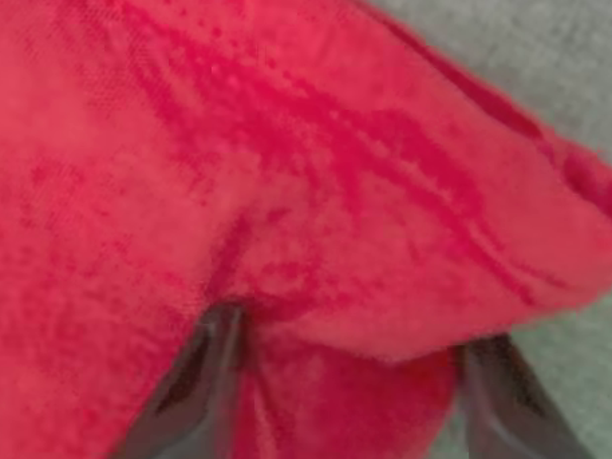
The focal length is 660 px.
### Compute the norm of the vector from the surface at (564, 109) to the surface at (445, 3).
2.1 centimetres

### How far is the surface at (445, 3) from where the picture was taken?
8.7 centimetres

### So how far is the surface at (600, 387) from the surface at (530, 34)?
4.8 centimetres

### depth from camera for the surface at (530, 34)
8.5 centimetres

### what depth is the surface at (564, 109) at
8.5 centimetres

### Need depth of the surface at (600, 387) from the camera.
8.6 centimetres

